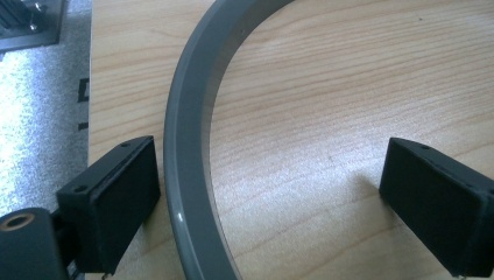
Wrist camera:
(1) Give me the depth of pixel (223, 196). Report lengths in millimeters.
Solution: The camera is 100 millimeters from pixel (223, 196).
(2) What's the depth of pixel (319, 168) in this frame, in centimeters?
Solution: 10.6 centimeters from the camera.
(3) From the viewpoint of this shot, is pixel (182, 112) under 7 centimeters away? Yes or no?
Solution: No.
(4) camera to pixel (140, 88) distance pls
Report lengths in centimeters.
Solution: About 12.4 centimeters from the camera.
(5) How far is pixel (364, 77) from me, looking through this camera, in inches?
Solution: The camera is 5.0 inches from pixel (364, 77).
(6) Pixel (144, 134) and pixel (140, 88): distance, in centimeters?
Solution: My estimate is 2.6 centimeters.
